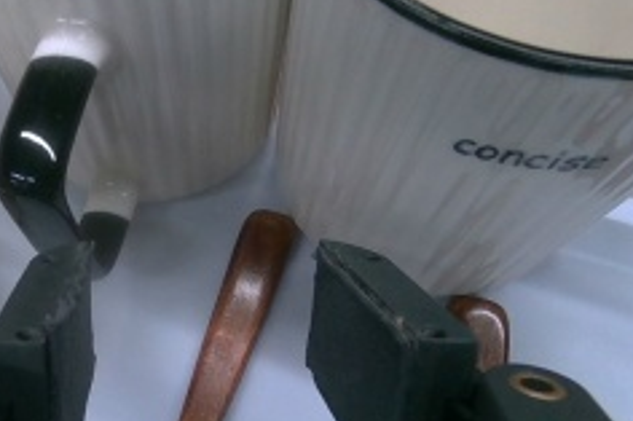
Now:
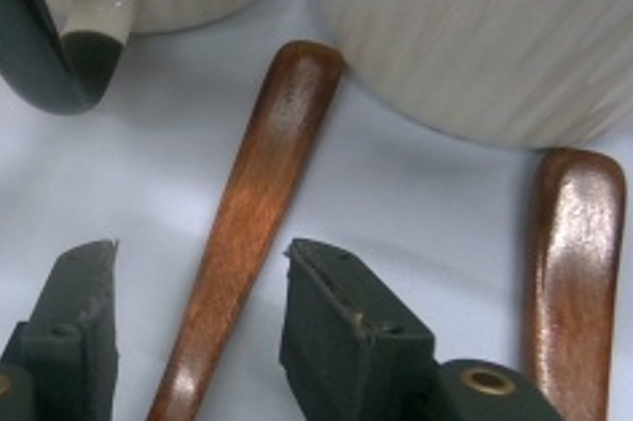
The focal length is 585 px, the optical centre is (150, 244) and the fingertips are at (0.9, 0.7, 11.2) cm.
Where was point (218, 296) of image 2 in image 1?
[203, 413]
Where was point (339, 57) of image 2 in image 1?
[292, 223]
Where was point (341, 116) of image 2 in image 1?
[295, 272]
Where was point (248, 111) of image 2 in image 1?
[224, 266]
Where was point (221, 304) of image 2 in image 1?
[205, 420]
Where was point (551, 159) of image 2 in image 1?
[454, 302]
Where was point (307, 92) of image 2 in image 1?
[268, 252]
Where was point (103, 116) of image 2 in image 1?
[113, 279]
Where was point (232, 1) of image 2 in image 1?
[210, 177]
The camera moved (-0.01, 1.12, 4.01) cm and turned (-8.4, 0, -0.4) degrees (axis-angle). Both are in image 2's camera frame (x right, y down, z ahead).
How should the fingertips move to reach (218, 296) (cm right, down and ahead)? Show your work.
Match in image 1: (203, 413)
Lens distortion: small
Without the rotation = (203, 413) rotated by (8.4, 0, 0.4) degrees = (201, 324)
Disparity in y = 324 - 296 = 28 px
Pixels from centre = 324 - 244 = 80 px
Depth = (focal length * move down - pixels from centre * move ahead) / disparity = (585 * 1.12 - 80 * 4.01) / 28 = (655.2 - 320.8) / 28 = 334.4 / 28 = 11.9 cm
Right of the camera = (x - centre x) * depth / focal length = (218 - 150) * 11.9 / 585 = 1.4 cm
Down from the camera = (y - centre y) * depth / focal length = (296 - 244) * 11.9 / 585 = 1.1 cm
Offset = (right, down, depth) - fingertips = (1.4, 1.1, 11.9) - (0.9, 0.7, 11.2) = (0.5, 0.4, 0.7) cm
Is that point where the fingertips would close? maybe
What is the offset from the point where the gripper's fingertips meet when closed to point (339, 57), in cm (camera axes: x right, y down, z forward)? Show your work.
Match in image 1: (292, 223)
Lens distortion: small
Without the rotation = (292, 223) rotated by (8.4, 0, 0.4) degrees = (295, 137)
Disparity in y = 137 - 57 = 80 px
Pixels from centre = 137 - 244 = -107 px
Depth = (focal length * move down - pixels from centre * move ahead) / disparity = (585 * 1.12 - (-107) * 4.01) / 80 = (655.2 - (-429.07)) / 80 = 1084.27 / 80 = 13.6 cm
Right of the camera = (x - centre x) * depth / focal length = (339 - 150) * 13.6 / 585 = 4.4 cm
Down from the camera = (y - centre y) * depth / focal length = (57 - 244) * 13.6 / 585 = -4.3 cm
Offset = (right, down, depth) - fingertips = (4.4, -4.3, 13.6) - (0.9, 0.7, 11.2) = (3.5, -5.0, 2.4) cm
Is that point where the fingertips would close? no
